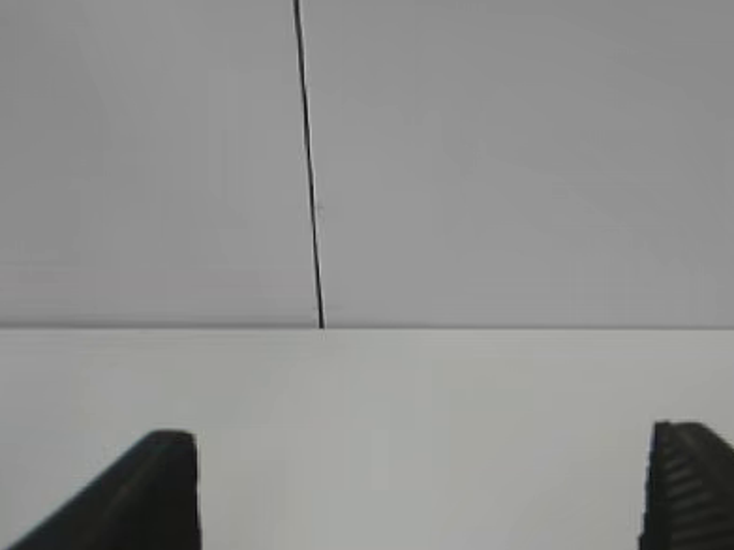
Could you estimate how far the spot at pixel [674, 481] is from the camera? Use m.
Roughly 0.10 m
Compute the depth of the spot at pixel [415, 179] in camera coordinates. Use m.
Roughly 0.68 m
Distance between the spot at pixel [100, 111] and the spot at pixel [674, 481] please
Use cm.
Roughly 64 cm
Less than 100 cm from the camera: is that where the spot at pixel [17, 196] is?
Yes
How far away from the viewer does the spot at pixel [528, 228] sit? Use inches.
Roughly 27 in
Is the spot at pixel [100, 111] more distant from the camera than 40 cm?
Yes
